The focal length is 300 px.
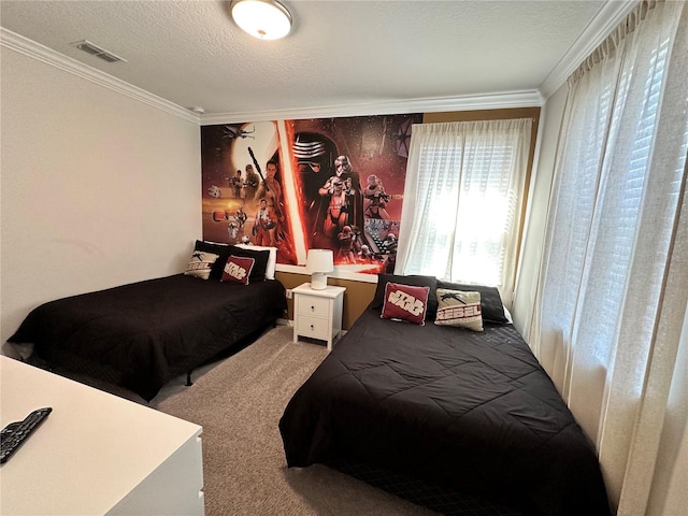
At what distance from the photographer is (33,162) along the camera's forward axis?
221 centimetres

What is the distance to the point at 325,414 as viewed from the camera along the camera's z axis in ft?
4.83

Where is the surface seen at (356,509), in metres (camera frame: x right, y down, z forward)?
(0.06, 1.20, 1.43)

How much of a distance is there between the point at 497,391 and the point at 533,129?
223cm

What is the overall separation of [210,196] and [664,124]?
3835 mm

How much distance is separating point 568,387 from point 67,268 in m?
3.61

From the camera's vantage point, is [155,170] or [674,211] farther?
[155,170]

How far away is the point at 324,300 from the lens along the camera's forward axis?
2924mm

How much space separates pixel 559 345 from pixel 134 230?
3.63 meters

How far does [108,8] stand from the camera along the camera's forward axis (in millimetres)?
1657

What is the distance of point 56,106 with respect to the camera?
90.4 inches

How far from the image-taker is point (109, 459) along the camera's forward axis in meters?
0.74

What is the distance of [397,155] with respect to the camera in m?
2.91

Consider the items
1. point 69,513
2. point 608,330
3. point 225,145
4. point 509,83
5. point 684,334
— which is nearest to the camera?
point 69,513

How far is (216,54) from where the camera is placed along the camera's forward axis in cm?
206

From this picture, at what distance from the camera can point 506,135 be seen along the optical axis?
258cm

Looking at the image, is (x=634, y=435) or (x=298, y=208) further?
(x=298, y=208)

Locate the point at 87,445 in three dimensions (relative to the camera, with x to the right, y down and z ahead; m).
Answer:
(-0.67, 0.49, 0.78)

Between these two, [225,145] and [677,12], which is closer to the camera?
[677,12]

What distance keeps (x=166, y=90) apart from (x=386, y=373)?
3130mm

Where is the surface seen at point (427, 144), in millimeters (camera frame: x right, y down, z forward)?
(776, -1057, 2779)

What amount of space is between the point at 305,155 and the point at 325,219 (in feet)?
2.37

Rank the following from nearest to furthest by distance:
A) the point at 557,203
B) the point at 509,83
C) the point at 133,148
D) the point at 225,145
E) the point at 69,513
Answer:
the point at 69,513
the point at 557,203
the point at 509,83
the point at 133,148
the point at 225,145
